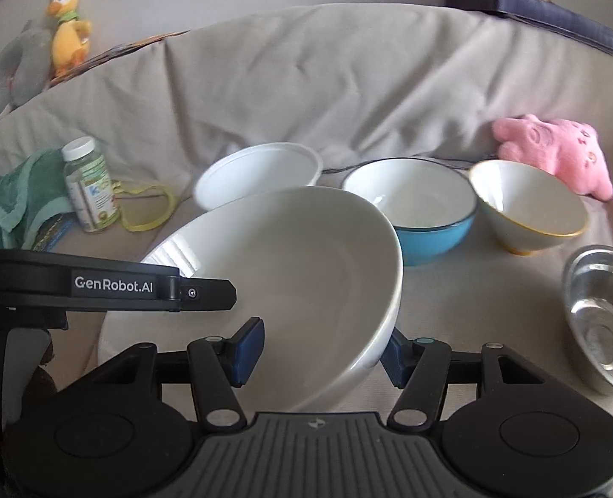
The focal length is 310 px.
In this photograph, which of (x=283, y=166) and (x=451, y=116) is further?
(x=451, y=116)

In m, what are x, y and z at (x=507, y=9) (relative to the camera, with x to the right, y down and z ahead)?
(0.323, -0.393, 0.325)

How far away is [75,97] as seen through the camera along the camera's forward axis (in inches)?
18.71

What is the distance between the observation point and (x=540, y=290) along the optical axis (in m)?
0.276

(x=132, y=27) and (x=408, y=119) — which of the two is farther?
(x=132, y=27)

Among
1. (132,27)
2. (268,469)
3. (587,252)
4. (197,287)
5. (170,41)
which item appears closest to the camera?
(268,469)

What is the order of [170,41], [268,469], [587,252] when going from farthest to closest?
[170,41] → [587,252] → [268,469]

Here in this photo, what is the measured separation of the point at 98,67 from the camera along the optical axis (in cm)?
45.6

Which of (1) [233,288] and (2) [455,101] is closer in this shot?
(1) [233,288]

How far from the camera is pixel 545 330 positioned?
241 millimetres

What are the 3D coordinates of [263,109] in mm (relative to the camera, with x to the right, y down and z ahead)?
(-72, -231, 491)

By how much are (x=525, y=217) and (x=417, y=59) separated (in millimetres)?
294

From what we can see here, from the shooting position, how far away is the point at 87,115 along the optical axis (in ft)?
1.623

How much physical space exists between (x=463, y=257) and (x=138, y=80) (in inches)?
23.54

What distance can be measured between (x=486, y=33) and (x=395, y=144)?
26.5cm

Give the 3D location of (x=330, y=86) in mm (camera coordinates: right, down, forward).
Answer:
(37, -259, 459)

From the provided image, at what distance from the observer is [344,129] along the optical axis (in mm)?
502

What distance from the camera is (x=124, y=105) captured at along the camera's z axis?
490mm

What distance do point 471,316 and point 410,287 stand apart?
0.071m

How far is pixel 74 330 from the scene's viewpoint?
336 millimetres

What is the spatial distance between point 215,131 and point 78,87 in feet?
1.121

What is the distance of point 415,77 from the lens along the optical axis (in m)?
0.432

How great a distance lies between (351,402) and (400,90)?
45.0 centimetres
